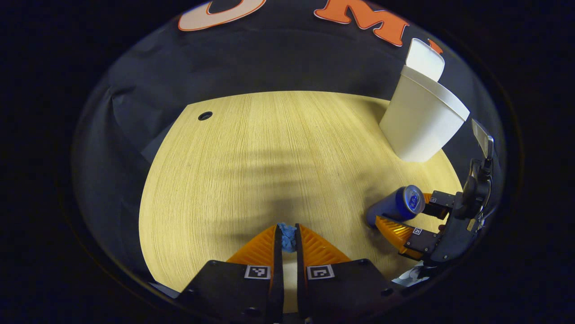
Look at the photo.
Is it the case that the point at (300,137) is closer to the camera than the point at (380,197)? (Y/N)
N
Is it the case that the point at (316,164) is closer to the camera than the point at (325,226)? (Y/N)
N
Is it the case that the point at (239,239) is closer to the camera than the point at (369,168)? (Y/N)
Y
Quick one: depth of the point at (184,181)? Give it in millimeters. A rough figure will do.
257 mm
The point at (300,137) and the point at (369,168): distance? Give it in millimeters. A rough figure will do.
189 mm
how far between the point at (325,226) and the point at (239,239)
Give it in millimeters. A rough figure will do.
150 mm
